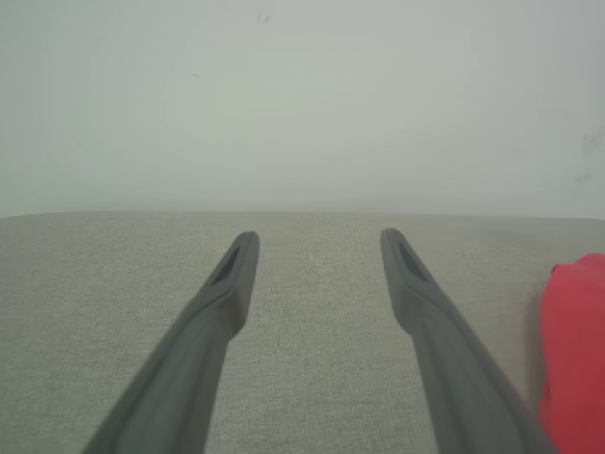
1. I'd like the distance from the camera to the point at column 74, row 243.
~37.1 cm
2. What distance separates the point at column 217, row 221 from the camera?
~43.0 cm
3. From the camera's point of view, which is nearer: the point at column 498, row 308 or the point at column 349, row 150?
The point at column 498, row 308
4. Is the point at column 16, row 325 in excess of 60 cm from the lens?
No
5. Which is nearer to us in this shot, the point at column 155, row 323 or the point at column 236, row 299?
The point at column 236, row 299
